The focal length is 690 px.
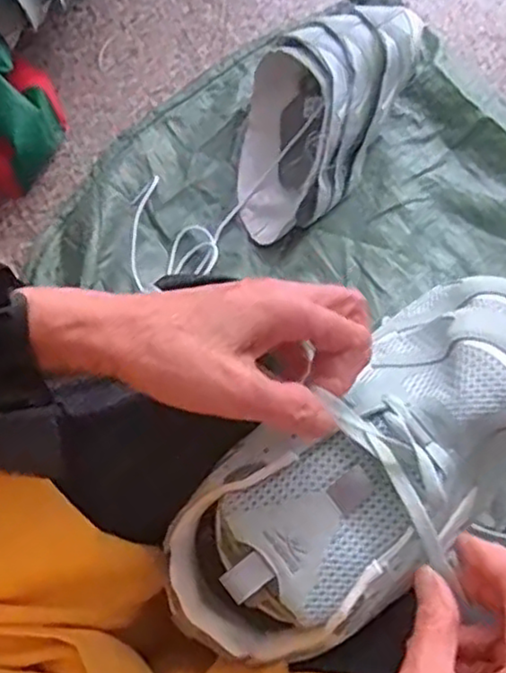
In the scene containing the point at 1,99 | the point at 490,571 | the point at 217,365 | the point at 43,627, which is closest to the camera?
the point at 217,365

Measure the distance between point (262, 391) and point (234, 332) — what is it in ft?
0.093

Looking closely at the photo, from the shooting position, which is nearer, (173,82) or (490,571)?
(490,571)

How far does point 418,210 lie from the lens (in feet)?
2.947

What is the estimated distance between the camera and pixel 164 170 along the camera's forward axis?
2.987ft

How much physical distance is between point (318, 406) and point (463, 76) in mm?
760

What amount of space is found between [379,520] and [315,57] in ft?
2.044

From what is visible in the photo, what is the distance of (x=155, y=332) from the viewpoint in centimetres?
29.6

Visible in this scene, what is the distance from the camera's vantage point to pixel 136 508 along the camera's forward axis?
37.9 centimetres

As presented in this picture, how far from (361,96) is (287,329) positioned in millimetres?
573

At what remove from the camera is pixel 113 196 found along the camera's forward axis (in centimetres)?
89.4

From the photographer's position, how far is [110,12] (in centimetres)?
100.8

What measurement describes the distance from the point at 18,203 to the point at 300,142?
389 mm

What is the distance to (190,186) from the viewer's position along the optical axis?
0.903 meters

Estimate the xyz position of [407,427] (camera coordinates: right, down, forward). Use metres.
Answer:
(0.081, 0.048, 0.366)

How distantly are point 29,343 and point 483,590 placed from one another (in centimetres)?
25.0

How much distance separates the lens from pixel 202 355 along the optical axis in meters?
0.293

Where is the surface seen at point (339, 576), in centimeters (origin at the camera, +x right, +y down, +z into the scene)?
(4.3, 12.0, 34.9)

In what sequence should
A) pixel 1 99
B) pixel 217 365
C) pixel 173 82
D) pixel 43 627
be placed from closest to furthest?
pixel 217 365 < pixel 43 627 < pixel 1 99 < pixel 173 82

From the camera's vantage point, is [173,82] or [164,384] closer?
[164,384]

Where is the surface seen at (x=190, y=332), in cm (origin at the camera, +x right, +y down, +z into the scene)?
(-2.7, -0.2, 29.8)

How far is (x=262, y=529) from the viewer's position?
352mm
